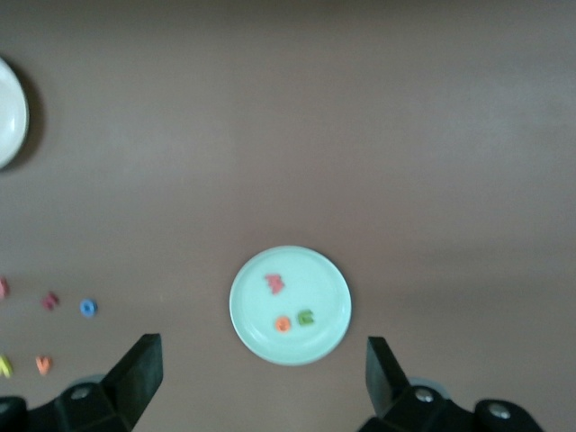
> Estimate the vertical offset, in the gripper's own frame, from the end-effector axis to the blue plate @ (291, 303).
down: 13.4 cm
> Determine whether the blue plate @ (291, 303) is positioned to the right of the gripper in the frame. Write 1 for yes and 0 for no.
1
